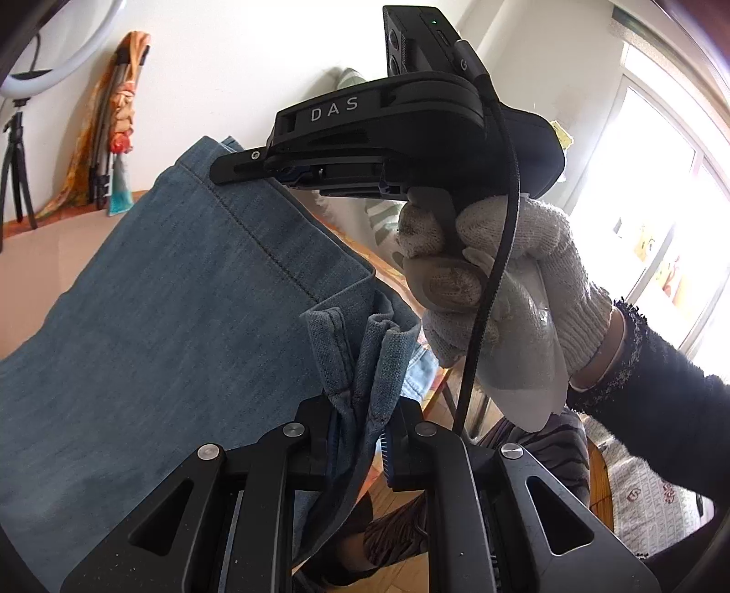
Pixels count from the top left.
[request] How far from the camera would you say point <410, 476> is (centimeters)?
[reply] Approximately 6.2 cm.
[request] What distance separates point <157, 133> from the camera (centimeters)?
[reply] Approximately 40.2 cm.
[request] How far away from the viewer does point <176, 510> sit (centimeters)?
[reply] Approximately 4.4 cm.
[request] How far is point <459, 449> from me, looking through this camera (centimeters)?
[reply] Approximately 6.4 cm.
